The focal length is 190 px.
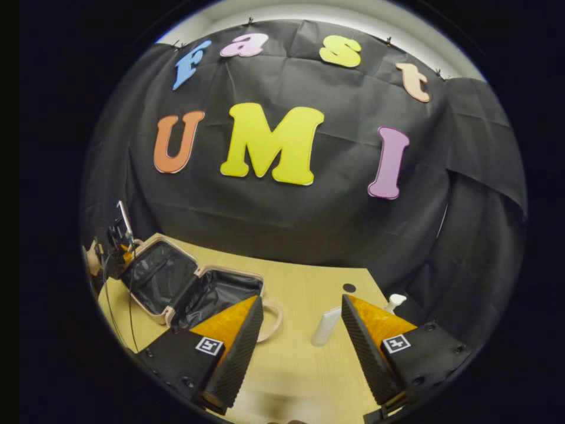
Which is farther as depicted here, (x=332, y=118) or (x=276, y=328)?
(x=332, y=118)

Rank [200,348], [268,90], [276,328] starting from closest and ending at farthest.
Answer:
[200,348] → [276,328] → [268,90]

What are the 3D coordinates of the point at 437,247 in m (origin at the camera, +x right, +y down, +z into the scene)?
(0.831, 0.196, 0.778)

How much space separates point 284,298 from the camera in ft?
1.935

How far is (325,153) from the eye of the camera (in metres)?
0.668

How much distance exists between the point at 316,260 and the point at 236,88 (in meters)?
0.895

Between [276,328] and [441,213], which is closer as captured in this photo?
[276,328]

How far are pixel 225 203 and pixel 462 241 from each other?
1.130 meters

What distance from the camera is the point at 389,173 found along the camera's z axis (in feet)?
2.209

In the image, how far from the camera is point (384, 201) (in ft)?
2.359

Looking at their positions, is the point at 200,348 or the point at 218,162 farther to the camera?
the point at 218,162

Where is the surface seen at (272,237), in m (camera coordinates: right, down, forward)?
(-0.039, 0.113, 0.780)

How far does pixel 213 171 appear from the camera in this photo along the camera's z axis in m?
0.708

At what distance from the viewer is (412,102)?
0.575m

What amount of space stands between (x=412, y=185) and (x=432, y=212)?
20.1 cm

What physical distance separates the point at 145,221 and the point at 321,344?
0.990 metres

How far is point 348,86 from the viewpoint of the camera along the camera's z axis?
589mm

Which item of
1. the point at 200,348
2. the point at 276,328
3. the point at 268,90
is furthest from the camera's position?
the point at 268,90

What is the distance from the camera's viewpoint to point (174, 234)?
2.641 ft

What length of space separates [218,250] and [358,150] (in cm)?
74.9

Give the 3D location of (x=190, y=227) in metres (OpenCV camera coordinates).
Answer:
(-0.407, 0.068, 0.788)

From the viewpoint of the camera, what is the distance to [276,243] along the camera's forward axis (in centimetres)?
78.9

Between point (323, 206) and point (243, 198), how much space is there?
1.008 ft
